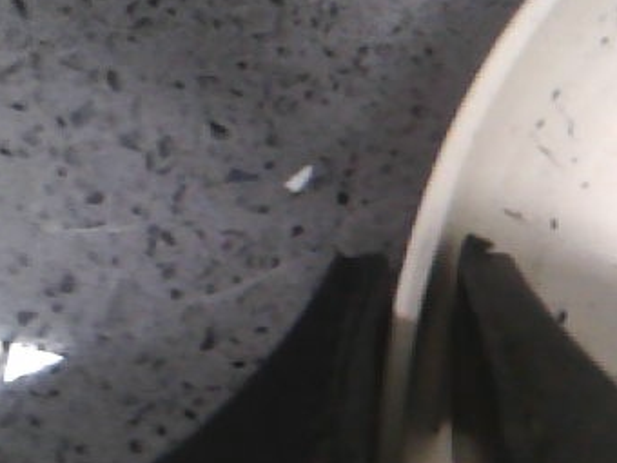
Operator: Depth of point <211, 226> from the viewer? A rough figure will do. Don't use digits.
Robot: thirteen centimetres
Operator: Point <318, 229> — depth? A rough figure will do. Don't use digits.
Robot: thirteen centimetres
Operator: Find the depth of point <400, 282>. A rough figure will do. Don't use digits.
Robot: twelve centimetres
